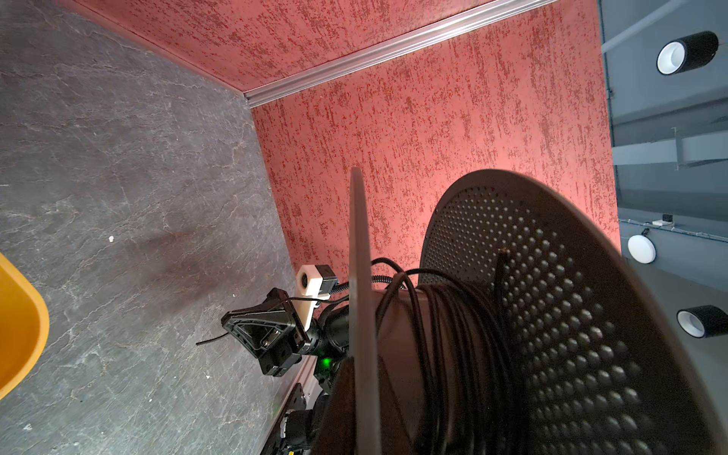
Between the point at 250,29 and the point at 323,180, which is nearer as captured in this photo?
the point at 250,29

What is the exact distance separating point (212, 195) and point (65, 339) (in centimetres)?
30.4

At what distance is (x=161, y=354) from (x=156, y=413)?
0.067m

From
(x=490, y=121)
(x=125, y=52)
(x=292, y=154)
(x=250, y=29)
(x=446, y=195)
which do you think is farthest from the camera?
(x=292, y=154)

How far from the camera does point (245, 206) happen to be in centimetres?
61.4

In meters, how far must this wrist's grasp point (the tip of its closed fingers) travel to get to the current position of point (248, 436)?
0.545

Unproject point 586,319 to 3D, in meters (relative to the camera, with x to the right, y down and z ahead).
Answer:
(0.064, 0.025, 0.072)

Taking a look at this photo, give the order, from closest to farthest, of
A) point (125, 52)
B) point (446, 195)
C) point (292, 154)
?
point (446, 195), point (125, 52), point (292, 154)

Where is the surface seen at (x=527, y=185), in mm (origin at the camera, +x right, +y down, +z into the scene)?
(62, -14, 95)

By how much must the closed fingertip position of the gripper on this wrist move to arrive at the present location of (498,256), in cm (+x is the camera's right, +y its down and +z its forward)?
(6.1, -3.8, 1.7)

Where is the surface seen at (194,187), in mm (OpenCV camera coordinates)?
(-308, -66, 473)

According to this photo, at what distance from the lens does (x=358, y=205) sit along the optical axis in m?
0.104

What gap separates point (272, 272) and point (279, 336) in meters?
0.346

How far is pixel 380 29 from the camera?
0.613 metres

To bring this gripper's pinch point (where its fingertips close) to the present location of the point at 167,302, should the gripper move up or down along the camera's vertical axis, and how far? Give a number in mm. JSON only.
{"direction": "down", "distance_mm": 56}

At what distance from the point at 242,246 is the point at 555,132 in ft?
2.777

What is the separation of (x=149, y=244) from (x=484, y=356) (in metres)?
0.447

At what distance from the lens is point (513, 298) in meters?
0.104

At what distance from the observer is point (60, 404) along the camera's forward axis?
254 mm

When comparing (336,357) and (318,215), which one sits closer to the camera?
(336,357)

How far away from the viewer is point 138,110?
1.299 ft

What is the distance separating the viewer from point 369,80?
28.80 inches

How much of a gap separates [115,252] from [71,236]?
47 millimetres

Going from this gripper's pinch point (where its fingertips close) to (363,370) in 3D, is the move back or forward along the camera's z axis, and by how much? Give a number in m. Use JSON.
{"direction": "back", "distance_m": 0.025}

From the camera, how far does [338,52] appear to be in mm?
674

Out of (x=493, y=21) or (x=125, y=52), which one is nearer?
(x=125, y=52)

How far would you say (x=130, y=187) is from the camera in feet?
1.182
